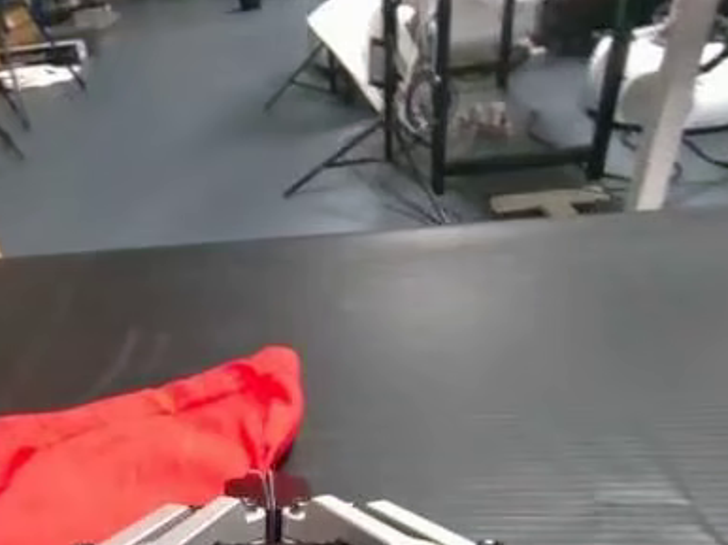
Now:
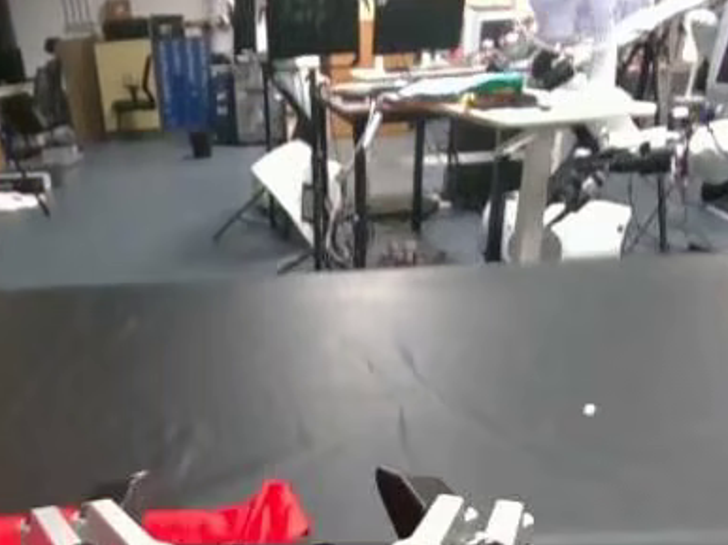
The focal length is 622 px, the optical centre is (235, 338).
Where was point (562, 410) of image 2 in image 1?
out of view
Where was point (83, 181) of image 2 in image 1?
[122, 47]
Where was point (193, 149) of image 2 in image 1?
[240, 0]
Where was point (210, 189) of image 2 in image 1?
[260, 47]
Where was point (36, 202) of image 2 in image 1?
[71, 75]
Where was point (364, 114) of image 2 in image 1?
out of view
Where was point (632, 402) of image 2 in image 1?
out of view
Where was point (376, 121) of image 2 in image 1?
out of view
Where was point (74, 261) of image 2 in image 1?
[114, 142]
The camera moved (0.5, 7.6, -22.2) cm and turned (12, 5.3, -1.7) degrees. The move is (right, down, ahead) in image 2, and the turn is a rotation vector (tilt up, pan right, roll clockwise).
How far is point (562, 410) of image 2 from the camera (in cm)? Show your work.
Match in image 1: out of view, so can't triangulate
Estimated depth: about 35.4 cm
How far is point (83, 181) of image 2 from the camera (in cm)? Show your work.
Match in image 1: (122, 47)
Lens distortion: small
Without the rotation = (122, 47) rotated by (-12, -5.3, 1.7) degrees = (78, 186)
Shift in x = 78 - 83 = -5 px, too small to triangulate
Estimated depth: about 518.1 cm
